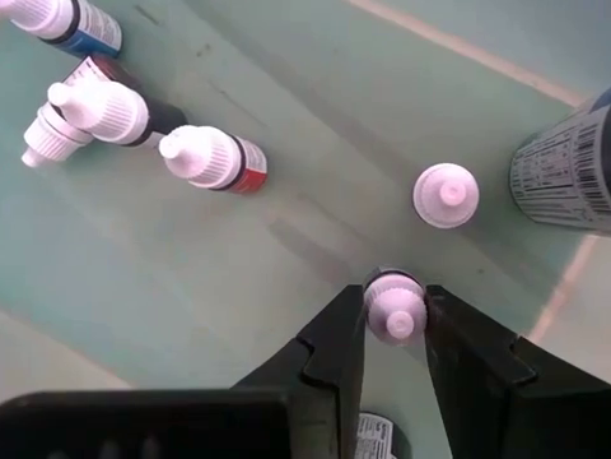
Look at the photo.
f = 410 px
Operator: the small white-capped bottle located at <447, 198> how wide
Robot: ~18 mm
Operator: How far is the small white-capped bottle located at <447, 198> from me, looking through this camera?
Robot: ~102 mm
